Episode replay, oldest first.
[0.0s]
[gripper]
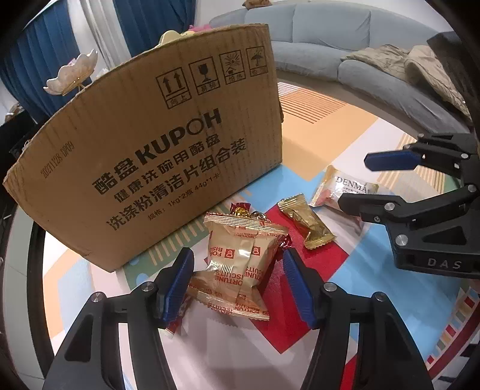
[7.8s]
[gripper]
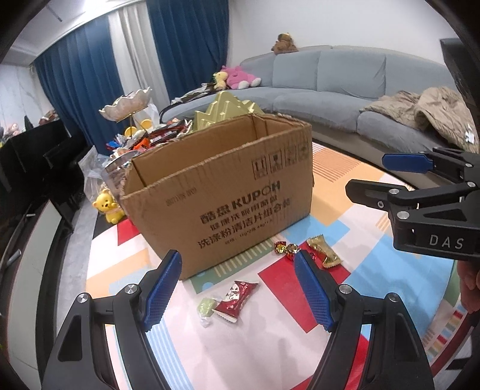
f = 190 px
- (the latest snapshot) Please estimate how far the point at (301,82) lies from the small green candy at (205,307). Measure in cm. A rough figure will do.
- The small green candy at (205,307) lies at a distance from the point at (301,82) of about 201 centimetres.
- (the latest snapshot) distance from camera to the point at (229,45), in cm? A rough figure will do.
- In camera coordinates, the point at (229,45) has a depth of 214 centimetres.
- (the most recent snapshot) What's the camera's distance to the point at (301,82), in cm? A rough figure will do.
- From where the picture was taken, the point at (301,82) is about 150 centimetres away.
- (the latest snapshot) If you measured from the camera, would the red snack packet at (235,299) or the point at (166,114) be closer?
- In the depth comparison of the red snack packet at (235,299) and the point at (166,114), the closer one is the red snack packet at (235,299).
